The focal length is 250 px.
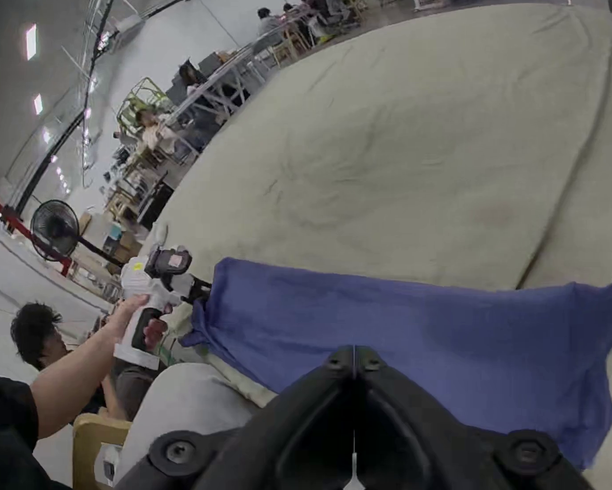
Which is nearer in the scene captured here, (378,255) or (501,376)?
(501,376)

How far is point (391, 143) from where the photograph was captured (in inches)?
14.98

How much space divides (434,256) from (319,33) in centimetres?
506.9

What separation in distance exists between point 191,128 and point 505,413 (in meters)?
2.948

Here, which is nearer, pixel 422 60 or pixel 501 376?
pixel 501 376

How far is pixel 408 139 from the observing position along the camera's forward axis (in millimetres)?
362

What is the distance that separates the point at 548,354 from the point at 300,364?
257 millimetres

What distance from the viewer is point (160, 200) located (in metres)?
1.873

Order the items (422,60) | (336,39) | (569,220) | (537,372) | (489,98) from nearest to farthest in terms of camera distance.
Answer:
(537,372), (569,220), (489,98), (422,60), (336,39)

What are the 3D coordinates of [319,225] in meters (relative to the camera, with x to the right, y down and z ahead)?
(0.019, -0.029, 0.381)

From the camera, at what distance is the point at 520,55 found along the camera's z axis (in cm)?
29.9

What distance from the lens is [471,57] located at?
38.4cm

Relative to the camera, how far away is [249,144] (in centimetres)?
78.1

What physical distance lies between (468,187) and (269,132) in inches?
25.22

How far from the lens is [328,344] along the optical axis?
26.7cm

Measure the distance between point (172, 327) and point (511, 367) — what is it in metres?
0.599

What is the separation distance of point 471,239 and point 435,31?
0.841 meters

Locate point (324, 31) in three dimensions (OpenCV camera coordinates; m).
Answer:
(0.152, -3.845, 3.486)

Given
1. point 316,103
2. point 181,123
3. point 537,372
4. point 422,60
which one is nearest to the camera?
point 537,372

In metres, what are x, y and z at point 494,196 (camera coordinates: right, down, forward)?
(0.215, -0.057, 0.229)

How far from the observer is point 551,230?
0.170 metres

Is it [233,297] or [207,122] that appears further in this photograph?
[207,122]

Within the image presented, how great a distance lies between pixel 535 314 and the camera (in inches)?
5.80
